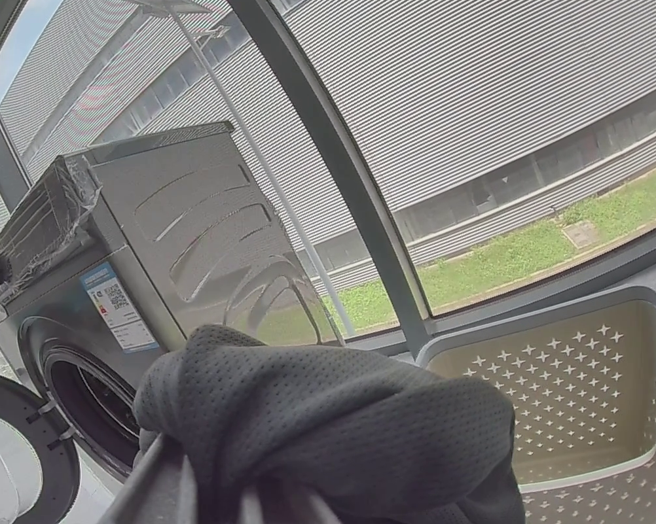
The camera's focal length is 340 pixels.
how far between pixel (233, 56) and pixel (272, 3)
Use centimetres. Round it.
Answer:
Roughly 19 centimeters.
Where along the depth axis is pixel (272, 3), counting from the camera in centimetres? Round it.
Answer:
Roughly 81 centimeters.
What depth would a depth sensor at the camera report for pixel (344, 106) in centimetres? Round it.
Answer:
Roughly 93 centimeters.
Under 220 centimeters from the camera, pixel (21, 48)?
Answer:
Yep.
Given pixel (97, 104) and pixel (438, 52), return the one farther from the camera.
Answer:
Pixel (97, 104).
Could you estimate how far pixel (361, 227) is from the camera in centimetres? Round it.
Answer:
Roughly 91 centimeters.
